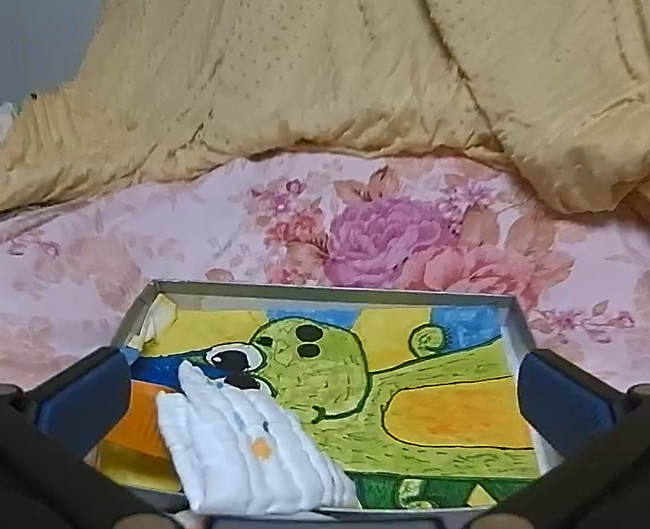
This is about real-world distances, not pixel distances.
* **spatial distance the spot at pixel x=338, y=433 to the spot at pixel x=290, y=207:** 28.5 centimeters.
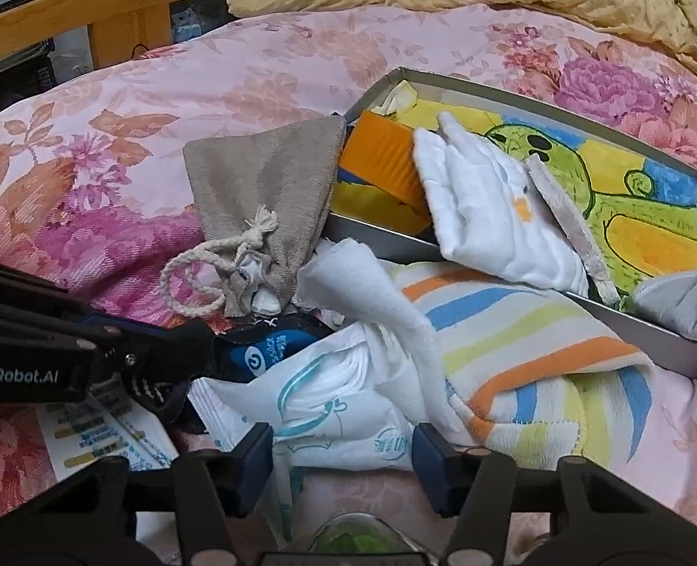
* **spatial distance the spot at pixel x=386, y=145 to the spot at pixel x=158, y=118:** 16.6 centimeters.
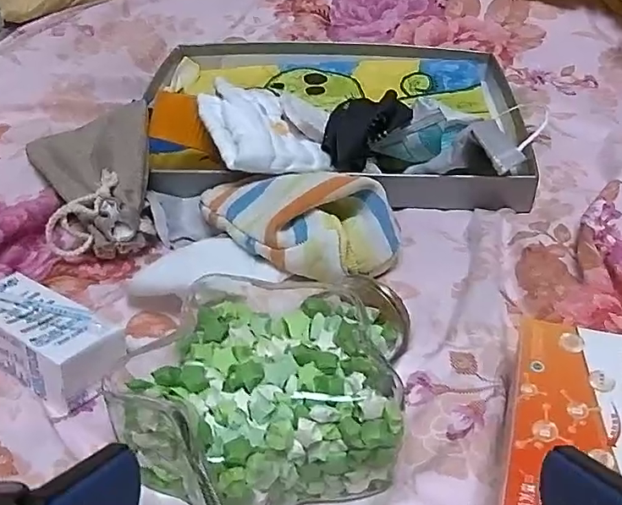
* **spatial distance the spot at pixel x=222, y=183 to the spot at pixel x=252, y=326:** 17.1 centimeters.
